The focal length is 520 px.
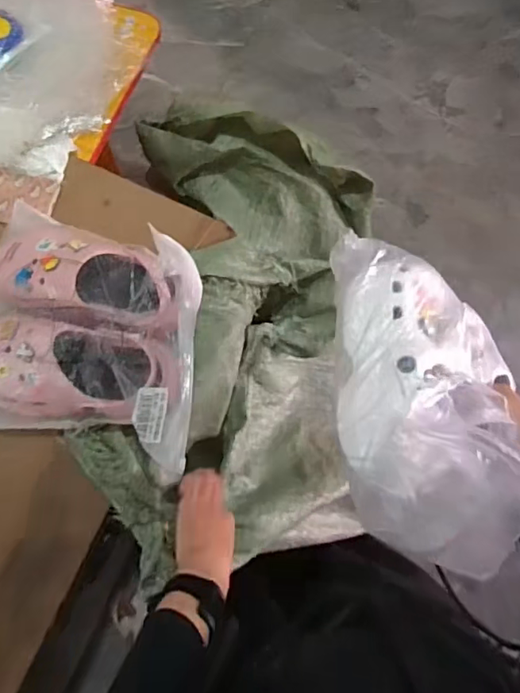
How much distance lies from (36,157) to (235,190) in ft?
1.19

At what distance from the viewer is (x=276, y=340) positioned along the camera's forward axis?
32.18 inches

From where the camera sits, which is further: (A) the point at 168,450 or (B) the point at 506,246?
(B) the point at 506,246

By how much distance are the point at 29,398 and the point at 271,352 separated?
357 millimetres

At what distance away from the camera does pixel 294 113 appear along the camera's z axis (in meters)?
1.53

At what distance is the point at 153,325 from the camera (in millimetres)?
608

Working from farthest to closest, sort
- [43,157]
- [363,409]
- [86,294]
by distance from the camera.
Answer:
1. [43,157]
2. [86,294]
3. [363,409]

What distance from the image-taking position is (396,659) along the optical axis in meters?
0.44

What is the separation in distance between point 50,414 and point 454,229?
119.8 cm

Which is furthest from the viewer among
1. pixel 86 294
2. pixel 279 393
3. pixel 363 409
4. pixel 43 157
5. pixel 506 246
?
pixel 506 246

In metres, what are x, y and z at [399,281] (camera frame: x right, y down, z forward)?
(0.144, -0.073, 0.538)

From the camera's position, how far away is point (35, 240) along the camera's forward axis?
2.089 feet

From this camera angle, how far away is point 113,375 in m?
0.57

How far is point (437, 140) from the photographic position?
4.950 ft

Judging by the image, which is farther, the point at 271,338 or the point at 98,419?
the point at 271,338

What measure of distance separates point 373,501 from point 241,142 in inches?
24.63

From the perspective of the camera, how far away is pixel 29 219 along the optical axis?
69.3 centimetres

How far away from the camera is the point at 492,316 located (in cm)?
140.9

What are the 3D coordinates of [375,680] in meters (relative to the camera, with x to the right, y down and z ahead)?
(0.077, 0.215, 0.425)

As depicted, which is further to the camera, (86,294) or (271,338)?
(271,338)

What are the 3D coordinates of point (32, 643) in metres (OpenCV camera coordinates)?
(-0.249, 0.304, 0.655)

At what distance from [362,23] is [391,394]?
5.191ft

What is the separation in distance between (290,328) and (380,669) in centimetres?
46.7
